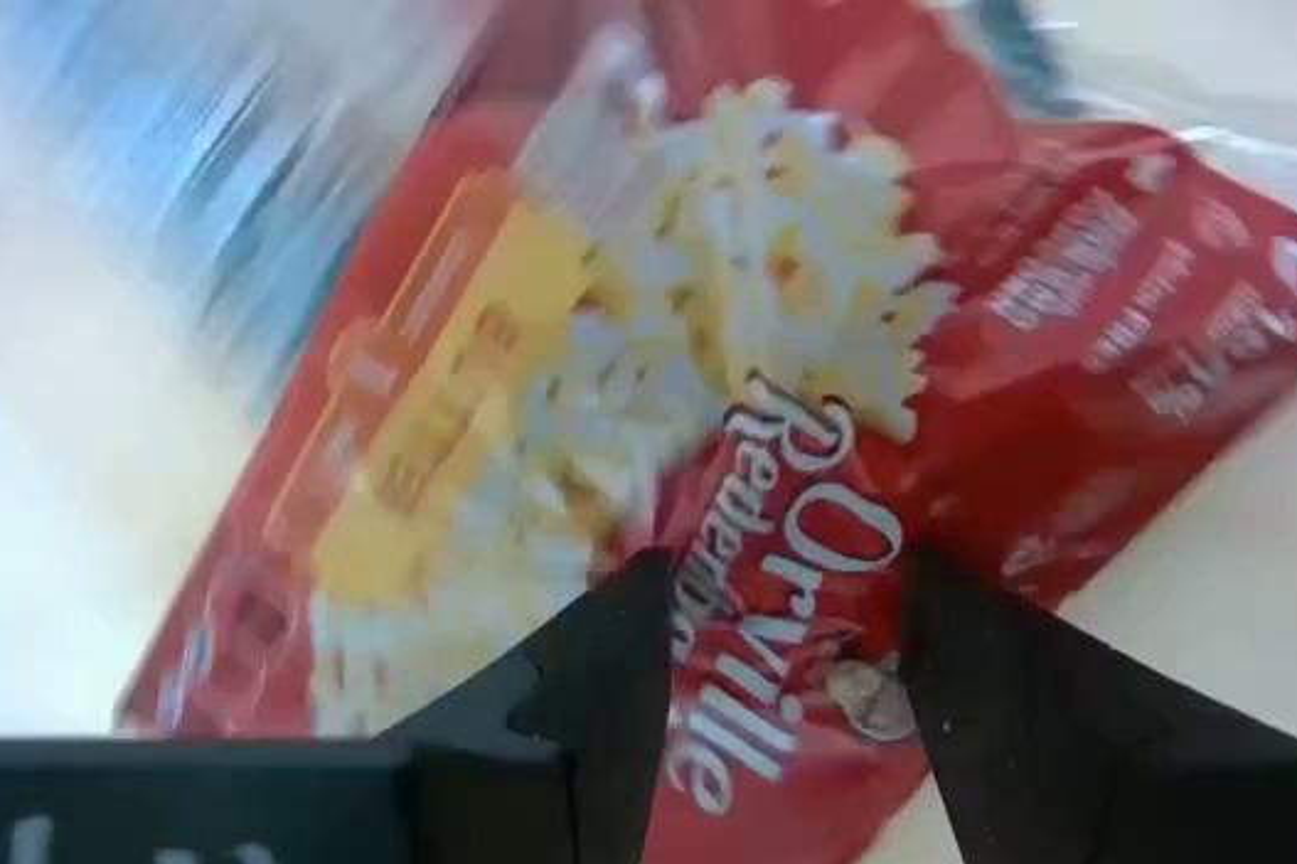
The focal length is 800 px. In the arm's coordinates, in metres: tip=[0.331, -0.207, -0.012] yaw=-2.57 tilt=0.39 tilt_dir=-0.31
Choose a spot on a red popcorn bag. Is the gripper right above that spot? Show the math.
Red popcorn bag: pixel (852, 468)
Spot straight below the gripper: (784, 581)
Offset right in the picture ≈ 0.010 m
Offset up in the picture ≈ 0.017 m
Picture right, in the arm's axes = (cos(yaw), sin(yaw)) = (cos(-2.57), sin(-2.57)) = (-0.841, -0.541)
Picture up, in the arm's axes = (-sin(yaw), cos(yaw)) = (0.541, -0.841)
Move = offset right · picture right + offset up · picture up = 0.010 · (-0.841, -0.541) + 0.017 · (0.541, -0.841) = (0.001, -0.020) m
Target = tip + move = (0.331, -0.207) + (0.001, -0.020) = (0.332, -0.227) m
Distance to move = √(0.001² + (-0.020)²) = 0.02002 m
Lined up (within 0.02 m)? 0.02002 ≥ 0.02, so no
